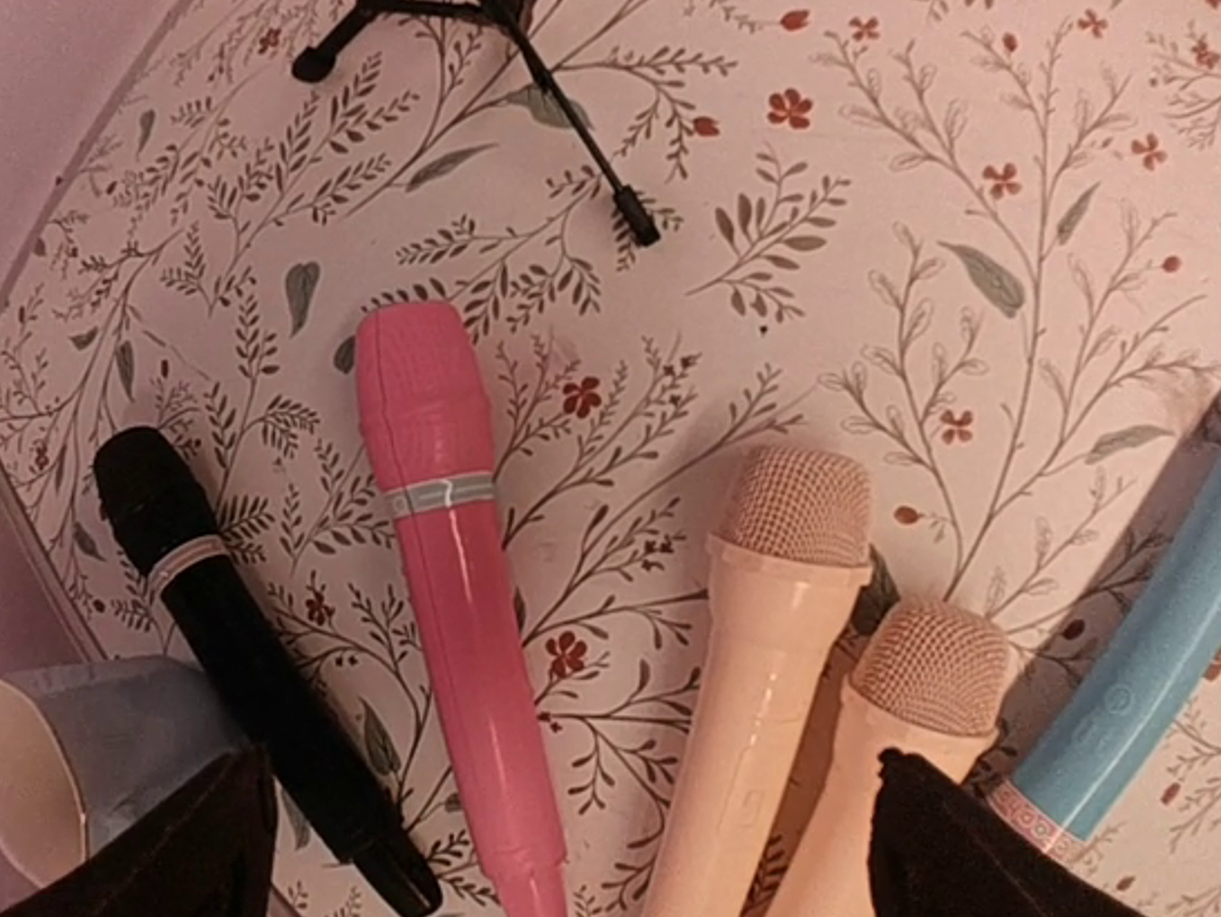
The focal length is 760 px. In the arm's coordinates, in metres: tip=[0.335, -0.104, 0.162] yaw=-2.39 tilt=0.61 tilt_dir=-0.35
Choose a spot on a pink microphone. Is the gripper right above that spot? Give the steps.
Pink microphone: pixel (457, 587)
Going straight down, the gripper lands at: (702, 635)
Gap right in the image ≈ -0.078 m
Gap up in the image ≈ 0.013 m
Image right, in the arm's axes = (cos(yaw), sin(yaw)) = (cos(-2.39), sin(-2.39)) = (-0.731, -0.683)
Image up, in the arm's axes = (-sin(yaw), cos(yaw)) = (0.683, -0.731)
Move = gap right · image right + gap up · image up = -0.078 · (-0.731, -0.683) + 0.013 · (0.683, -0.731) = (0.066, 0.044) m
Target = tip + move = (0.335, -0.104) + (0.066, 0.044) = (0.401, -0.060) m
Length of the move = √(0.066² + 0.044²) = 0.079 m
Lined up (within 0.02 m)? 0.079 ≥ 0.02, so no
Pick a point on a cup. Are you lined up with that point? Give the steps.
Cup: pixel (70, 754)
Going straight down, the gripper lands at: (702, 635)
Gap right in the image ≈ -0.187 m
Gap up in the image ≈ -0.046 m
Image right, in the arm's axes = (cos(yaw), sin(yaw)) = (cos(-2.39), sin(-2.39)) = (-0.731, -0.683)
Image up, in the arm's axes = (-sin(yaw), cos(yaw)) = (0.683, -0.731)
Move = gap right · image right + gap up · image up = -0.187 · (-0.731, -0.683) + (-0.046) · (0.683, -0.731) = (0.105, 0.161) m
Target = tip + move = (0.335, -0.104) + (0.105, 0.161) = (0.440, 0.057) m
Length of the move = √(0.105² + 0.161²) = 0.192 m
Lined up (within 0.02 m)? 0.192 ≥ 0.02, so no
